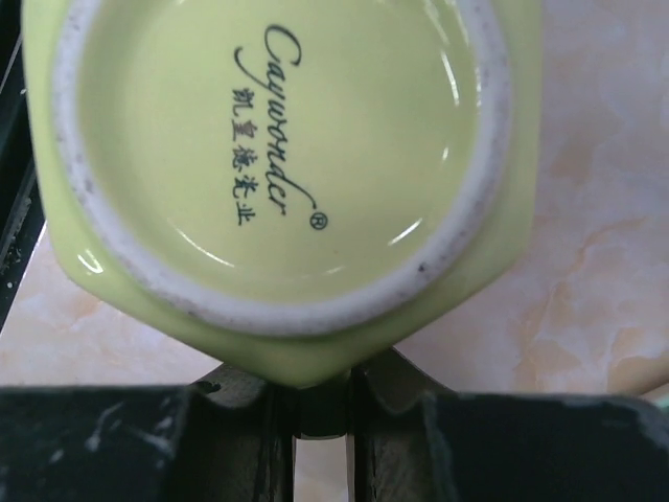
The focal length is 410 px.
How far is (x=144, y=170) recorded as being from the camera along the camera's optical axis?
0.06 meters

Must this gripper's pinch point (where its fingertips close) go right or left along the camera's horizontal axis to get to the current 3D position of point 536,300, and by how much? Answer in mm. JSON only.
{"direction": "right", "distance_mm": 83}

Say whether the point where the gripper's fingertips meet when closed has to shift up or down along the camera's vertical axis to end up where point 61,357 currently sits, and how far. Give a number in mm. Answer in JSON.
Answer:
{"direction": "down", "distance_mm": 21}

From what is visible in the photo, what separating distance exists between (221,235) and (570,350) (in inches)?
6.10

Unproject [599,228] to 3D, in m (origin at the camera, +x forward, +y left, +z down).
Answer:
(0.155, -0.101, -0.010)

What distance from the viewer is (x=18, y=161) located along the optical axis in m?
0.15

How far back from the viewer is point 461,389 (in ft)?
0.54

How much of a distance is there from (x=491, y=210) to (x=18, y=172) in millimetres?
173

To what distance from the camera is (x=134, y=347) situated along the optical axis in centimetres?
16.3

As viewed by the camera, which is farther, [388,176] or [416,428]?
[388,176]

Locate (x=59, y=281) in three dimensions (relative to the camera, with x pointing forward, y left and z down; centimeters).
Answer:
(15.9, 10.8, 1.1)

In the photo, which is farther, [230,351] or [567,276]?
[567,276]

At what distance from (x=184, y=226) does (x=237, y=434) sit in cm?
3.8

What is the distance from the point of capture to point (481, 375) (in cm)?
16.4

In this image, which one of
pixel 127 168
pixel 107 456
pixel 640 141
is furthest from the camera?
pixel 640 141

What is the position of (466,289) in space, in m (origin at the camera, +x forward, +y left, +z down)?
(0.066, -0.021, 0.006)

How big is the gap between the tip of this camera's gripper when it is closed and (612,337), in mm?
116

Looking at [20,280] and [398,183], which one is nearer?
[398,183]

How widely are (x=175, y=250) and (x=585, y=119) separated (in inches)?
6.07

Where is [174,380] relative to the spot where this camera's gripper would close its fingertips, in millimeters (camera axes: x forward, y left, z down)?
(16, 61, 31)

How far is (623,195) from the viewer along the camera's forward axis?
15.3cm

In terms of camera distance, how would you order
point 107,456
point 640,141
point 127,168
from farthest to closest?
1. point 640,141
2. point 127,168
3. point 107,456

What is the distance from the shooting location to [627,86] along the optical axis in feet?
0.48

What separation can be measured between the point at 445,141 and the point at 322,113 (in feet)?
0.06

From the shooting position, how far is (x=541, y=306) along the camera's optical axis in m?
0.16

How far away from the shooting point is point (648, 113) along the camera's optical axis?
0.488ft
